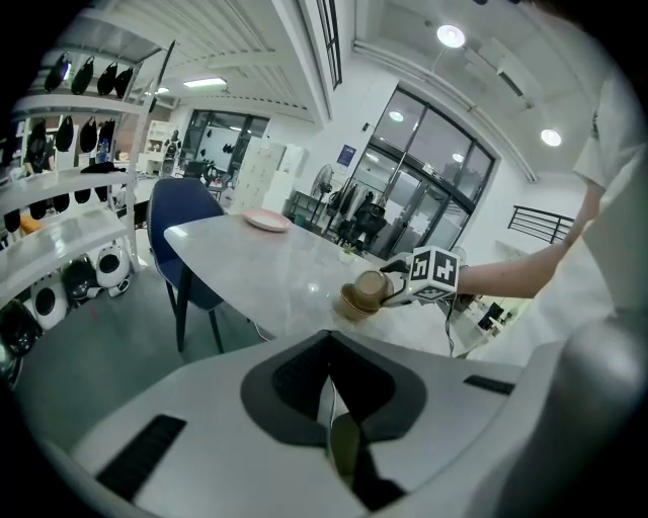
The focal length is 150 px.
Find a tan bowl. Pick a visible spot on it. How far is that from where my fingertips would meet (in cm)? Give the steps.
Where the fingertips would meet: pixel (337, 329), depth ≈ 11.0 cm
Tan bowl: pixel (345, 307), depth ≈ 37.1 cm
Forward = object depth − fingertip depth = 37.1 − 11.0 = 26.1 cm
Right of the fingertips ≈ 3.8 cm
Down from the fingertips ≈ 6.7 cm
Total distance = √(forward² + right² + down²) = √(26.1² + 3.8² + 6.7²) = 27.2 cm
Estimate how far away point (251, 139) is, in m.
2.758
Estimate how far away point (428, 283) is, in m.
0.215
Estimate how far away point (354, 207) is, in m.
3.343
